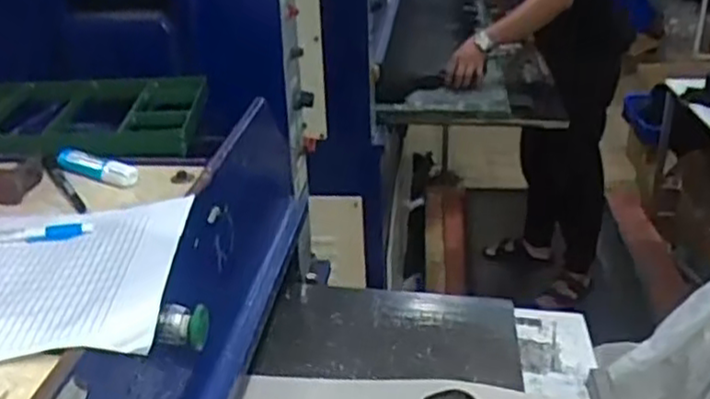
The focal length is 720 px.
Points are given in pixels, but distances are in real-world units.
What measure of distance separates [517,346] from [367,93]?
0.94m

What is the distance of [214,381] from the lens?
2.277 ft

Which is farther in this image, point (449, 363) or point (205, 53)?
point (205, 53)

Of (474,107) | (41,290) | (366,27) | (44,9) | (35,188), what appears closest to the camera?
(41,290)

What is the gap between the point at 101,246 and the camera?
0.58 m

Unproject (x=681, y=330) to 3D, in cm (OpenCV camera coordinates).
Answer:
(80.0, 32.1, 175.9)

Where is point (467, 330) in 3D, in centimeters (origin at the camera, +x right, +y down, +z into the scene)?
(15.9, 18.5, 101.6)

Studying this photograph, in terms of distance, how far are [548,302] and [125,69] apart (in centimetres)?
191.2

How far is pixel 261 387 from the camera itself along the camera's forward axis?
931 mm

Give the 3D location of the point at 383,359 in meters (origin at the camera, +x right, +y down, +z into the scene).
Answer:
(0.038, 0.212, 0.954)

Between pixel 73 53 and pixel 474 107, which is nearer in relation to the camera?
pixel 73 53

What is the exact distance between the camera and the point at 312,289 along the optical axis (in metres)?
1.14

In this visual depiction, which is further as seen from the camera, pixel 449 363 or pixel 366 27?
pixel 366 27

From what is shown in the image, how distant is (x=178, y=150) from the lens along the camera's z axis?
0.80 metres

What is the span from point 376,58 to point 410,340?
92.5cm

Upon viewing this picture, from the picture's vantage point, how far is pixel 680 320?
69.90 inches

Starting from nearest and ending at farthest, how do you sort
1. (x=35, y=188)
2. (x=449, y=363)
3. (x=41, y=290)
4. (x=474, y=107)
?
(x=41, y=290) < (x=35, y=188) < (x=449, y=363) < (x=474, y=107)

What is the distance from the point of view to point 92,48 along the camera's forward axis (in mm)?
1074

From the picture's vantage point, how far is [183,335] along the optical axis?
0.60 meters

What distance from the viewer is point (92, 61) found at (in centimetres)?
108.9

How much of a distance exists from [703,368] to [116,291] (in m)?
1.68

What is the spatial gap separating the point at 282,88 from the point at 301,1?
679 millimetres

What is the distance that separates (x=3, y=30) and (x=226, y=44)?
0.34m
